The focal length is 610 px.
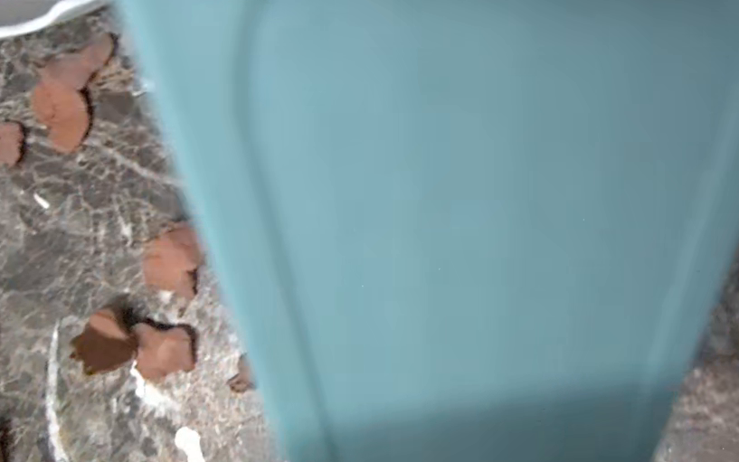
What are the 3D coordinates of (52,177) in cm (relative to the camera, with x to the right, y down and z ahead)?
(-9.5, -1.6, 20.5)

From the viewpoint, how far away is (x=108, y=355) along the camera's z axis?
0.641ft

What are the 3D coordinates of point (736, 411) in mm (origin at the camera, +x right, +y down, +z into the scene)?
(87, 40, 135)

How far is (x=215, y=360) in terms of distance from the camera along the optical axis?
19.1cm

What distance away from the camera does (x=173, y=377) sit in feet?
0.65

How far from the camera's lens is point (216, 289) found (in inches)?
7.36

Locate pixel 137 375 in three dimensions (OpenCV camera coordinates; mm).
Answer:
(-68, 40, 203)

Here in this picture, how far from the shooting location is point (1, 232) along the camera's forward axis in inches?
8.50

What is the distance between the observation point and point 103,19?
18.8cm

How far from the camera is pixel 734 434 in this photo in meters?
0.14

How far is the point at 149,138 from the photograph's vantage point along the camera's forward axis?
0.619 feet

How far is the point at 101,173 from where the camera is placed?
19.7 centimetres
